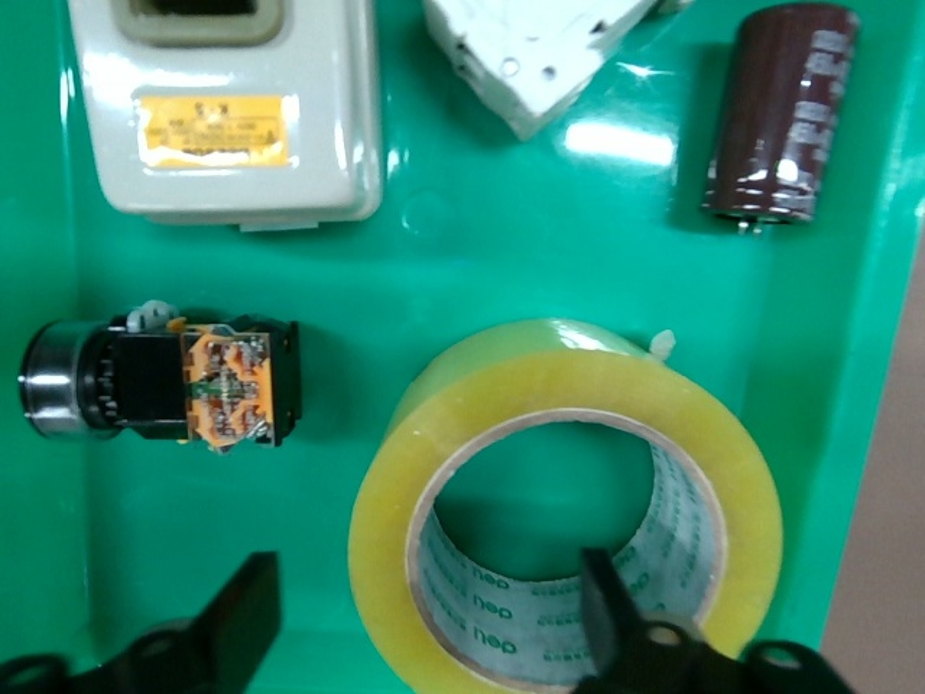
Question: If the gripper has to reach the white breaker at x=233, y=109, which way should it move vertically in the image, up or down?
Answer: up

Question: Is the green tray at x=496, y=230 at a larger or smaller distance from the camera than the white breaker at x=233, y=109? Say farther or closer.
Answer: farther

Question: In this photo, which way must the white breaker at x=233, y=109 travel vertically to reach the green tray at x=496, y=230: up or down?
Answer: down

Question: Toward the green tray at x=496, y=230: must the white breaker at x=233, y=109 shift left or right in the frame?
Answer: right

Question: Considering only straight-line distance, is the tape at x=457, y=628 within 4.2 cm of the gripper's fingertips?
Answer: yes

